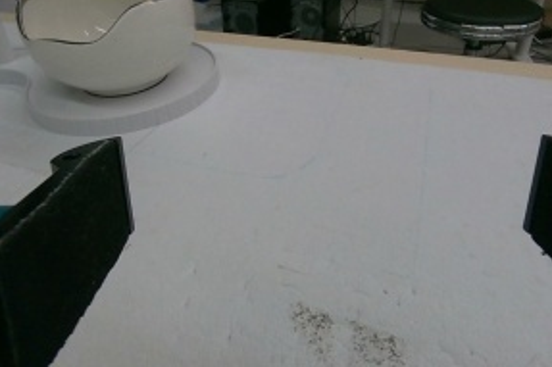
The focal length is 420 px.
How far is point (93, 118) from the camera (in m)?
0.32
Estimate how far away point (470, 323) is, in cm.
18.5
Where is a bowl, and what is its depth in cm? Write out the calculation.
Pixel: (108, 45)
Edges: (27, 46), (191, 3)
Apparent size = sqrt((191 - 27)**2 + (46 - 3)**2) = 170 px
Actual size ~ 12.4 cm
Depth = focal length * actual size / apparent size = 420 * 12.4 / 170 = 30.6 cm
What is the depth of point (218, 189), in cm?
26.6
